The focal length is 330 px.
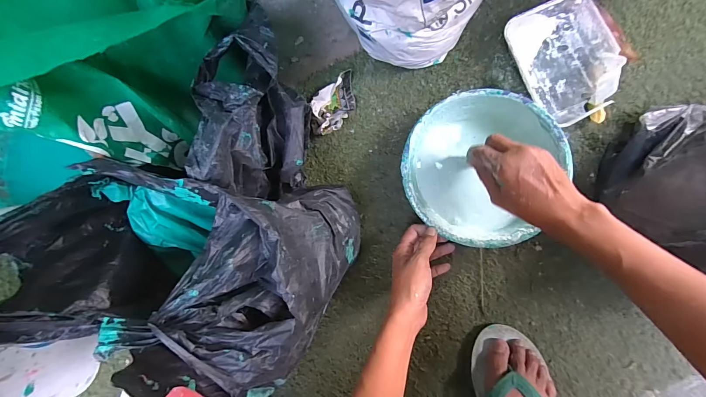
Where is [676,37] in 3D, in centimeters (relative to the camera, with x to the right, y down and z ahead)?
(45.0, -22.4, 46.6)

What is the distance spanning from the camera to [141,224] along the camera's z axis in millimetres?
393

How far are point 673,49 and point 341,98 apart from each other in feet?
1.536

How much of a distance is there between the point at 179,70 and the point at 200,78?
0.289ft

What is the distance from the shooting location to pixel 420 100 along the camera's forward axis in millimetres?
509

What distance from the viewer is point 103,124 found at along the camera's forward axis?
32.1 centimetres

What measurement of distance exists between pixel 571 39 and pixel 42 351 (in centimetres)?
86.6

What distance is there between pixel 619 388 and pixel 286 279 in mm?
480

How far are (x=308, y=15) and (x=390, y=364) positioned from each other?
20.62 inches

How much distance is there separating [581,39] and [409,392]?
56.4 centimetres

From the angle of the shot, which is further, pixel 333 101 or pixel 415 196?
pixel 333 101

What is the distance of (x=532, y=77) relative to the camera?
48.1cm

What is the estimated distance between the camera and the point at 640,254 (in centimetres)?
28.7

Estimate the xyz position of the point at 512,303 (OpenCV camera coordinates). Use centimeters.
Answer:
(22.5, 14.9, 47.4)

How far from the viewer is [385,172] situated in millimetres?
512

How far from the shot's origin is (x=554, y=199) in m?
0.326

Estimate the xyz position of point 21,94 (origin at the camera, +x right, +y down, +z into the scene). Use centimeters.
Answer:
(-25.3, -8.0, 25.5)

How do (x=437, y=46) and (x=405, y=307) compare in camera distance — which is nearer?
(x=405, y=307)

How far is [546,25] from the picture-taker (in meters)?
0.484

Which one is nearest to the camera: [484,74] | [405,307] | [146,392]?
[146,392]

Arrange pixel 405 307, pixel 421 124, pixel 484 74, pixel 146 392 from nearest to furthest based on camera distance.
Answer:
pixel 146 392 → pixel 405 307 → pixel 421 124 → pixel 484 74

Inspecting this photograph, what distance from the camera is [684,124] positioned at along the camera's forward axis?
414mm
